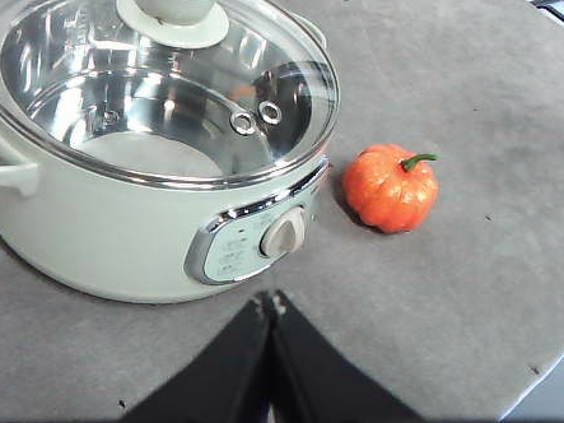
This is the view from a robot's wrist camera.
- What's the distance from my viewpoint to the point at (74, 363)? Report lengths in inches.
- Approximately 14.8 inches
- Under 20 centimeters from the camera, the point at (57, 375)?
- No
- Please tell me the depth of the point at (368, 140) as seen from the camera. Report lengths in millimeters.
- Approximately 608 millimeters
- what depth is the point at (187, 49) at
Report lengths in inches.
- Approximately 13.9 inches
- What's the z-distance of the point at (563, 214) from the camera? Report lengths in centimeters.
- Approximately 60.6 centimeters
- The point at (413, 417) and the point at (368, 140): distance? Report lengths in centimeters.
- Approximately 54.2 centimeters
